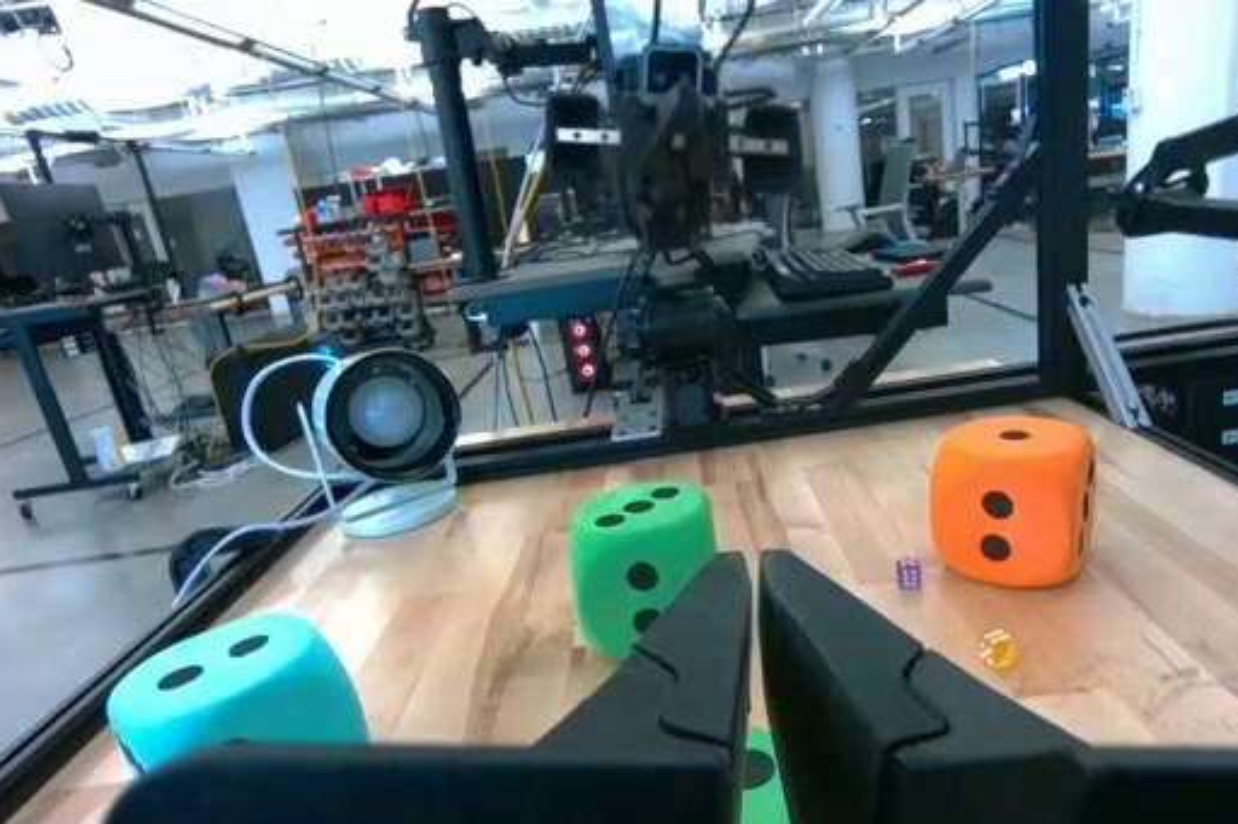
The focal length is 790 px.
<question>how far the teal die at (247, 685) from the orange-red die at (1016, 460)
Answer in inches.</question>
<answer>15.3 in.</answer>
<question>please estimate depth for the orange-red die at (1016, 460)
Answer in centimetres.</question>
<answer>43.0 cm.</answer>
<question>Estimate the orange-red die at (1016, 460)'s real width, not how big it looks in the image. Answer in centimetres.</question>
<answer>8.6 cm.</answer>
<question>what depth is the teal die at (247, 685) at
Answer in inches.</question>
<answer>12.6 in.</answer>
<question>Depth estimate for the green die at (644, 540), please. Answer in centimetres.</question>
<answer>41.2 cm.</answer>
